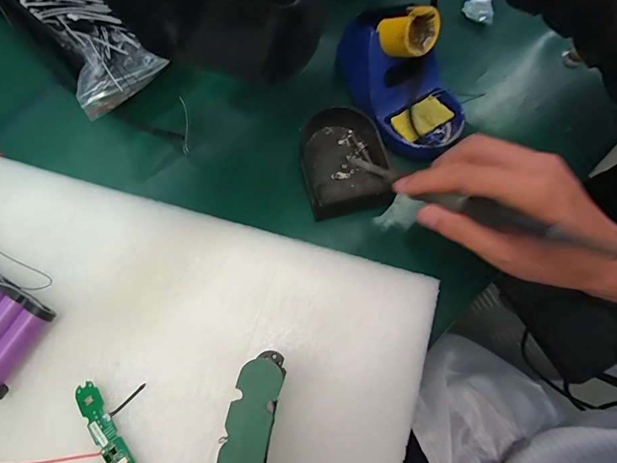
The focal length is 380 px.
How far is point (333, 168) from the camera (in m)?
0.35
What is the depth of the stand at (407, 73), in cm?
35.4
